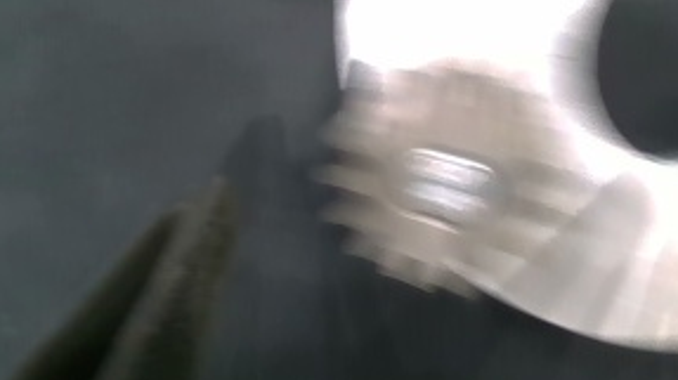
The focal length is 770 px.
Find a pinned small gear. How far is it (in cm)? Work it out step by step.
Location: (445, 173)
Endpoints: (340, 198), (552, 161)
Size in pixels = √((552 - 340)² + (198 - 161)²) = 215 px
Actual size ≈ 4.8 cm
Distance from the camera = focal length · actual size / size in pixels = 770 · 4.8 / 215 = 17.2 cm
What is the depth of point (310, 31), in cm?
15.8
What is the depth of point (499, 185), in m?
0.164
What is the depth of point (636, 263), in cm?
17.0
